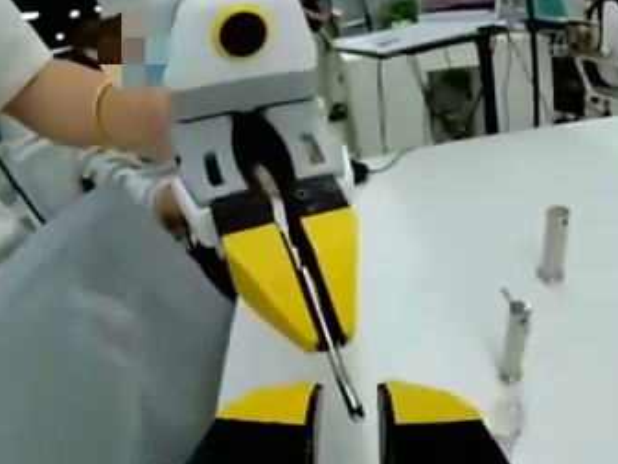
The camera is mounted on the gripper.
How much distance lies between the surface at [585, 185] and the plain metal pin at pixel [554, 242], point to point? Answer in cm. Approximately 20.3 centimeters.
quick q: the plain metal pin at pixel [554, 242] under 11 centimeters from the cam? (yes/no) No.
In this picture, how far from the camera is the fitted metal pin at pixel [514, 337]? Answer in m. It's roughly 0.195 meters from the lens.
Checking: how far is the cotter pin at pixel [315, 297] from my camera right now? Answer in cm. 12.4 centimeters, roughly.
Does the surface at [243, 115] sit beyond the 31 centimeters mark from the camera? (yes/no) No.
